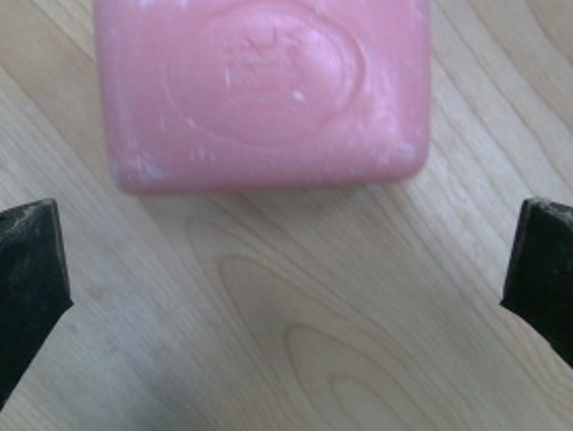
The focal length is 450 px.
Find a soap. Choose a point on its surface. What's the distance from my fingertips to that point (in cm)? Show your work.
Where the fingertips would meet: at (296, 234), depth ~ 11.2 cm
Soap: at (262, 71), depth ~ 8.9 cm
Forward = object depth - fingertip depth = 8.9 - 11.2 = -2.3 cm
Right of the fingertips ~ -0.8 cm
Down from the fingertips ~ -3.4 cm
Straight-line distance = sqrt(forward**2 + right**2 + down**2) = sqrt((-2.3)**2 + (-0.8)**2 + (-3.4)**2) = 4.2 cm
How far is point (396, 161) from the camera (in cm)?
9.1
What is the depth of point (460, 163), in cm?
12.6
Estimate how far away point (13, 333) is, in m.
0.071
